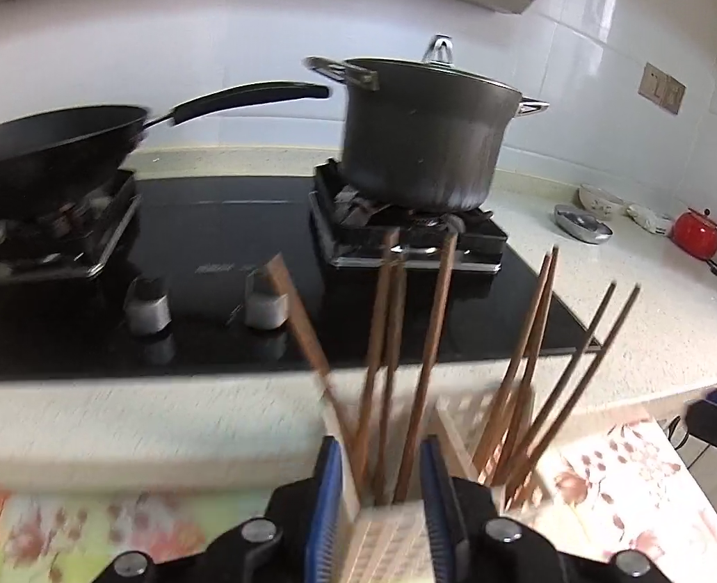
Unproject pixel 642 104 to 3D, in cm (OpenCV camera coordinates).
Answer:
(67.8, -48.5, 81.2)

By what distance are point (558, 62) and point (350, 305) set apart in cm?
72.5

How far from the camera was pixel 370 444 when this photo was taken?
25.3cm

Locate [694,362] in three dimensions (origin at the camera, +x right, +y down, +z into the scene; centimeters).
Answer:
(44.0, 7.9, 43.2)

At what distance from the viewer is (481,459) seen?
272 mm

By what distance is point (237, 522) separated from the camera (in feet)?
0.988

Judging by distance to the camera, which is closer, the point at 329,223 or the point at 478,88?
the point at 478,88

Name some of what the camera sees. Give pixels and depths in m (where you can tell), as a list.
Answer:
- white perforated utensil holder [384,535]: 0.200 m
- black hob [217,262]: 0.437 m
- lidded grey pot [425,137]: 0.406 m
- floral cloth [106,556]
- red kettle [697,231]: 0.826 m
- wok [36,158]: 0.283 m

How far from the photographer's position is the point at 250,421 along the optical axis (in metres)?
0.279

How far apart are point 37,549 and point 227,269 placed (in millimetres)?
328

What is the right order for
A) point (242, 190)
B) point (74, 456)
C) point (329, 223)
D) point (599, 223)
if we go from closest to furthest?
point (74, 456) → point (329, 223) → point (242, 190) → point (599, 223)

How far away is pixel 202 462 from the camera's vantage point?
25.1 centimetres

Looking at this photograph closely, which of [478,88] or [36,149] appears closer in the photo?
[36,149]

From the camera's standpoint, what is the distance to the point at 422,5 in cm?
63.6

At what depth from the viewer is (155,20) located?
21.60 inches

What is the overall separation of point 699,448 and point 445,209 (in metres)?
0.829

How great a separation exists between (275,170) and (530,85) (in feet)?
1.741

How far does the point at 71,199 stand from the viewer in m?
0.371
